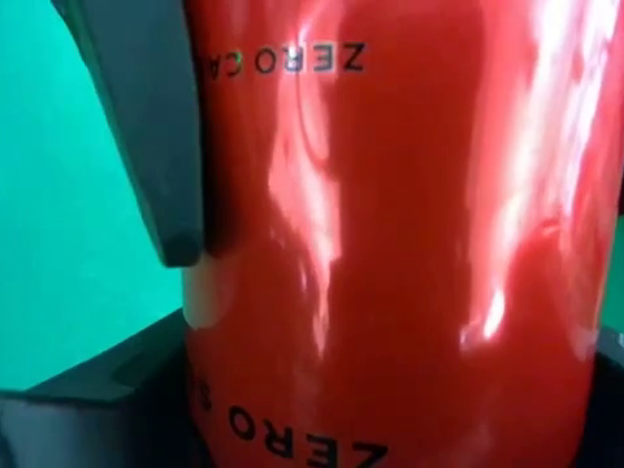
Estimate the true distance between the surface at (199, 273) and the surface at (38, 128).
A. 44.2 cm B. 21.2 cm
B

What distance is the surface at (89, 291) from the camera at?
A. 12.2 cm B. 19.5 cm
B

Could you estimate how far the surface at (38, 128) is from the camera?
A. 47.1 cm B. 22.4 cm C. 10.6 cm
B

